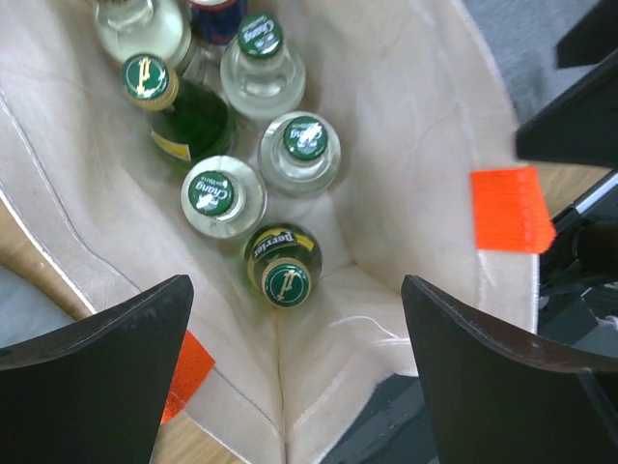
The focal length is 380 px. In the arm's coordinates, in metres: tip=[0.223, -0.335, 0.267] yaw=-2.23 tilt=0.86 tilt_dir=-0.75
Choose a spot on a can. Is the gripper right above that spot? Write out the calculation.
Can: pixel (215, 18)
Spot straight below the gripper: (287, 267)
Error right in the image ≈ -0.049 m
Error up in the image ≈ 0.174 m
Image right, in the arm's axes = (cos(yaw), sin(yaw)) = (cos(-2.23), sin(-2.23)) = (-0.612, -0.790)
Image up, in the arm's axes = (-sin(yaw), cos(yaw)) = (0.790, -0.612)
Move = error right * image right + error up * image up = -0.049 * (-0.612, -0.790) + 0.174 * (0.790, -0.612) = (0.167, -0.068) m
Goal = tip + move = (0.223, -0.335) + (0.167, -0.068) = (0.390, -0.403) m
Distance to move = sqrt(0.167^2 + (-0.068)^2) = 0.180 m
Lined up (within 0.02 m)? 0.180 >= 0.02, so no
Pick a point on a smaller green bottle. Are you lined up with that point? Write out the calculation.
Smaller green bottle: pixel (191, 121)
Spot straight below the gripper: (287, 267)
Error right in the image ≈ -0.063 m
Error up in the image ≈ 0.094 m
Image right, in the arm's axes = (cos(yaw), sin(yaw)) = (cos(-2.23), sin(-2.23)) = (-0.612, -0.790)
Image up, in the arm's axes = (-sin(yaw), cos(yaw)) = (0.790, -0.612)
Move = error right * image right + error up * image up = -0.063 * (-0.612, -0.790) + 0.094 * (0.790, -0.612) = (0.113, -0.008) m
Goal = tip + move = (0.223, -0.335) + (0.113, -0.008) = (0.336, -0.343) m
Distance to move = sqrt(0.113^2 + (-0.008)^2) = 0.113 m
Lined up (within 0.02 m)? 0.113 >= 0.02, so no
